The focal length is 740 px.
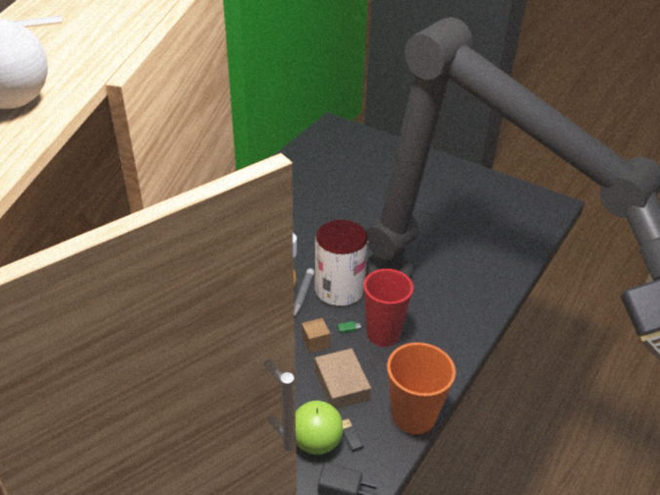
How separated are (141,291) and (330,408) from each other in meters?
0.438

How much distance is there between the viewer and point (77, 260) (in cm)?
45.1

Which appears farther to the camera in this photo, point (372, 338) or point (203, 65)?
point (372, 338)

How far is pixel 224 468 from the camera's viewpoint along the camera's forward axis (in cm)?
69.6

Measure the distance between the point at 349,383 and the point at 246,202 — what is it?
19.07 inches

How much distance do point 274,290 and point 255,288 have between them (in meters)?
0.021

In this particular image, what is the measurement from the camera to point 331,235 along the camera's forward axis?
1.036 m

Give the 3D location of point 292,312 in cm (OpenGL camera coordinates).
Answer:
(-3.2, -5.5, -62.4)

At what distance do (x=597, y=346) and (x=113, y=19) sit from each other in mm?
1653

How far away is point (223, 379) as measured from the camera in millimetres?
616

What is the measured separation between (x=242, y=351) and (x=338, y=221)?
47.3 cm

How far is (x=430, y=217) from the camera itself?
1.244m

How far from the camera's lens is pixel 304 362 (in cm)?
100.4

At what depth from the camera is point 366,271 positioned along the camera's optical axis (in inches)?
43.28

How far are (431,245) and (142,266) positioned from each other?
76.1cm

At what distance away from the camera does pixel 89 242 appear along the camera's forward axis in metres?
0.454

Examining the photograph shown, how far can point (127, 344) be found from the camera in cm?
52.0

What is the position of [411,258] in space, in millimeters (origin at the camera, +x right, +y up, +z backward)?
(127, -18, -1167)

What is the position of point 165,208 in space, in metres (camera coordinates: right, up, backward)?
(-0.108, 0.025, -0.480)
